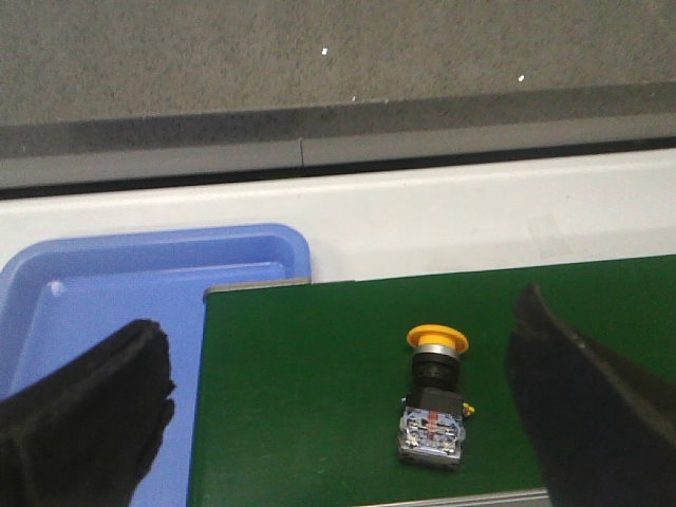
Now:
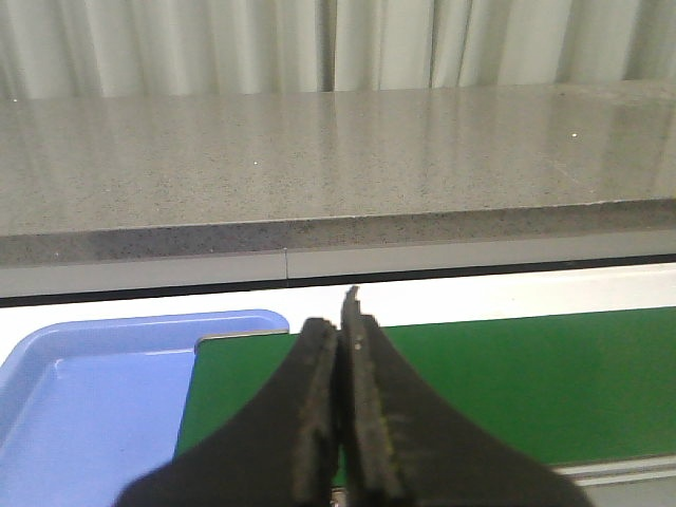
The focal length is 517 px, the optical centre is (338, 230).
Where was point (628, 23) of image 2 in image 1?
out of view
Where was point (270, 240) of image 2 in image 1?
[282, 129]
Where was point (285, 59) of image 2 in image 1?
out of view
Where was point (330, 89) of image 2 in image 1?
out of view
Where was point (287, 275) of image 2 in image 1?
[303, 164]
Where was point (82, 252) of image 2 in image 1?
[53, 147]
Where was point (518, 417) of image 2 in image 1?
hidden
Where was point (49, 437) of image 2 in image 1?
hidden
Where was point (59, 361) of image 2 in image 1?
[54, 285]
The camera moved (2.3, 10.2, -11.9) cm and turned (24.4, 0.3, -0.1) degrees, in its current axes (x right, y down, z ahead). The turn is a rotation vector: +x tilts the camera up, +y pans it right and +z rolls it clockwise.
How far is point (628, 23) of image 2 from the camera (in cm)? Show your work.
Match in image 1: out of view, so can't triangulate
Depth: about 116.0 cm
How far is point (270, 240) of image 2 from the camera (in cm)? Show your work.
Match in image 1: (282, 129)
Lens distortion: small
Without the rotation = (282, 129) rotated by (-24.4, -0.3, 0.1) degrees = (279, 353)
Shift in y = 353 - 240 = 113 px
Pixels from centre = 353 - 230 = 123 px
Depth = (focal length * move down - pixels from centre * move ahead) / shift = (517 * 10.2 - 123 * (-11.9)) / 113 = (5273.4 - (-1463.7)) / 113 = 6737.1 / 113 = 59.6 cm
